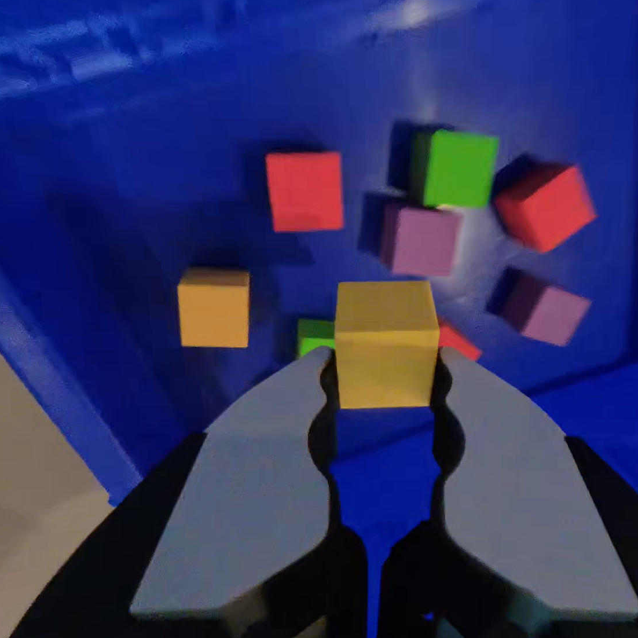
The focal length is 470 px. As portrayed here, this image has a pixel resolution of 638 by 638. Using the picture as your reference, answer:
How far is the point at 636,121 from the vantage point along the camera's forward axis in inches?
8.02

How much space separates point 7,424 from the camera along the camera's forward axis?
22.9 centimetres

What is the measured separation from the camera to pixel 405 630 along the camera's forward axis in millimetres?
147

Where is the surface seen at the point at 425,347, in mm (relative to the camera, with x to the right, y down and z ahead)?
(28, 8, 112)

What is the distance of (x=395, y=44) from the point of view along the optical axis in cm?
18.9

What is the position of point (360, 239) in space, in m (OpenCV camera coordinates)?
(0.021, -0.033, 0.212)

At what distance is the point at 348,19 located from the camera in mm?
152

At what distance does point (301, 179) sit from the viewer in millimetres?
177

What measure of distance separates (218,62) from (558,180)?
130 millimetres

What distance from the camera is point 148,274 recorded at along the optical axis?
0.210 meters

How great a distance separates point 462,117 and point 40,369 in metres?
0.183

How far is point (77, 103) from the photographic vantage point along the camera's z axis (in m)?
0.178

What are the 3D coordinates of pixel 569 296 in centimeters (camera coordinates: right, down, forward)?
(11.6, -0.9, 20.1)

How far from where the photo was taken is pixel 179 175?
19.8cm
